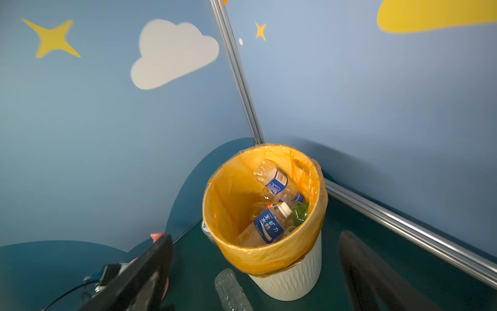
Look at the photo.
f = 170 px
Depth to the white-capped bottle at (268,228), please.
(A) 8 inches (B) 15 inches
B
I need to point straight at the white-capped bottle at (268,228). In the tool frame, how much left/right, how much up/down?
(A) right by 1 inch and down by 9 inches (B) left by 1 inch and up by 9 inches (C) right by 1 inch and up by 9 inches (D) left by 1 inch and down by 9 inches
A
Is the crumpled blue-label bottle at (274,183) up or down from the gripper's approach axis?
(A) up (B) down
B
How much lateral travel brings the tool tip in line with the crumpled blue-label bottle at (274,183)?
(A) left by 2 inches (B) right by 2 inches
B
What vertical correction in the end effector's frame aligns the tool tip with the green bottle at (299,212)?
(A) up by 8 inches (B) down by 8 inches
B
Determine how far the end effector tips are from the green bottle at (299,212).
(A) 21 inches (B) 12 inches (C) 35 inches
B
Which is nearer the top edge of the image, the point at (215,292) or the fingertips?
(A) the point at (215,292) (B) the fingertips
B
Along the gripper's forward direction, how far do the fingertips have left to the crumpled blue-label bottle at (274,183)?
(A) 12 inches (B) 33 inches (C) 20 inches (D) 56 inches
A
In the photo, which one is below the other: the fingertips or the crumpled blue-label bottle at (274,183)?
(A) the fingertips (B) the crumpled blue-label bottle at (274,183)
A
